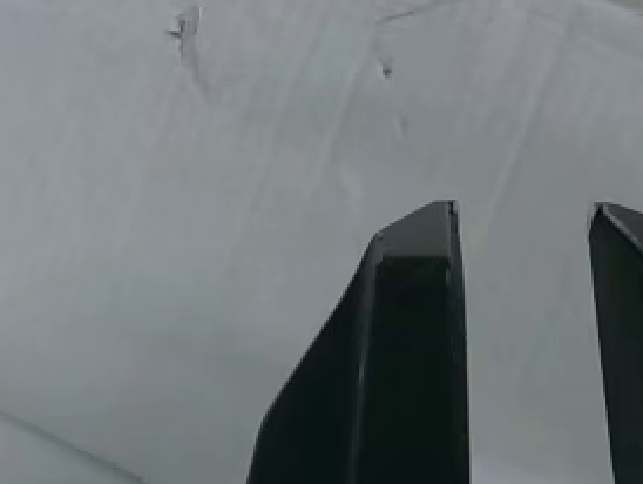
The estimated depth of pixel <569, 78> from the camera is 16.1 cm.
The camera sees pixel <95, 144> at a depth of 19.0 cm.
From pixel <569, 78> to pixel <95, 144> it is 9.4 cm.
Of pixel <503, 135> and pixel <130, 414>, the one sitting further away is pixel <130, 414>.
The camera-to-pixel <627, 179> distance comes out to 16.0 cm.
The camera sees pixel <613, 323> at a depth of 8.5 cm.
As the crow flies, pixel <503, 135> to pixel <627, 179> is 2.4 cm.
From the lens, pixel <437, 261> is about 8.0 cm away.
